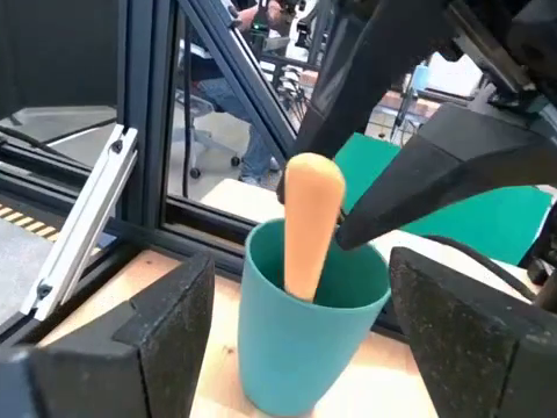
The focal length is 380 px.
<question>How far away does the small green cup @ (304,314) sit from the point where this was shot?</question>
<answer>0.173 m</answer>
<question>How far away does the orange-handled spoon @ (309,237) sit from the point where this was shot?</question>
<answer>0.138 m</answer>
<question>How far away does the point at (209,216) sit from the point where this was shot?</question>
<answer>0.379 m</answer>
